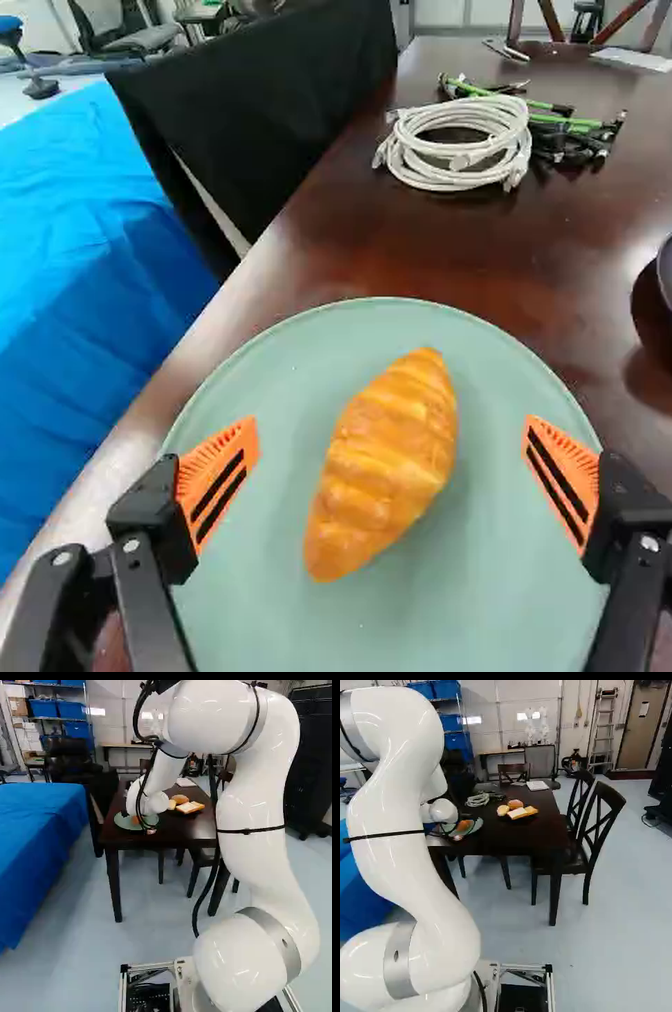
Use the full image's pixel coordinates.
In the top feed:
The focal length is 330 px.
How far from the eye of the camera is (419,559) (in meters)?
0.16

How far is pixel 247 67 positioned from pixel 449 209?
0.33m

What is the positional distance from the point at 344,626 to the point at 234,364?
6.56 inches

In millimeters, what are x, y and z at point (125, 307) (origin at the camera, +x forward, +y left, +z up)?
(830, 464, 62)

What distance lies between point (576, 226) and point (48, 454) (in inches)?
38.25

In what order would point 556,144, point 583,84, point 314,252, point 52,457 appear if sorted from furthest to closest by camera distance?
point 52,457 > point 583,84 > point 556,144 > point 314,252

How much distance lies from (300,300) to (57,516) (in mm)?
210

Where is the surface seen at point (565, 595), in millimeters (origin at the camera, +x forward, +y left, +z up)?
(136, -108, -123)

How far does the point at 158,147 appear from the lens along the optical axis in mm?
416

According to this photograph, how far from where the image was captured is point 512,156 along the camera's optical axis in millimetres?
385

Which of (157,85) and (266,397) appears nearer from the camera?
(266,397)

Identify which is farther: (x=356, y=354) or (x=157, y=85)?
(x=157, y=85)

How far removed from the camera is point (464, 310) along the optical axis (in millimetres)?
268

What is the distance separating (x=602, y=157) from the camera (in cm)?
37.8

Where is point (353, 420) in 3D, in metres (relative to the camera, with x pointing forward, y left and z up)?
(0.177, -0.010, -0.046)

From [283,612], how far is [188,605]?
0.05 m

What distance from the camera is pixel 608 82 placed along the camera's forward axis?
54.4 centimetres

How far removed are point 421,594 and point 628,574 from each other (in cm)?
10.2

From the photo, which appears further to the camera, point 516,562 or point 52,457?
point 52,457

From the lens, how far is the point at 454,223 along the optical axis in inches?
13.46

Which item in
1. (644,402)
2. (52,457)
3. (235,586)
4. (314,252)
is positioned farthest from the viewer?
(52,457)

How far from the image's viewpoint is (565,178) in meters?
0.37

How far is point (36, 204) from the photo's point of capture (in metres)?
0.93
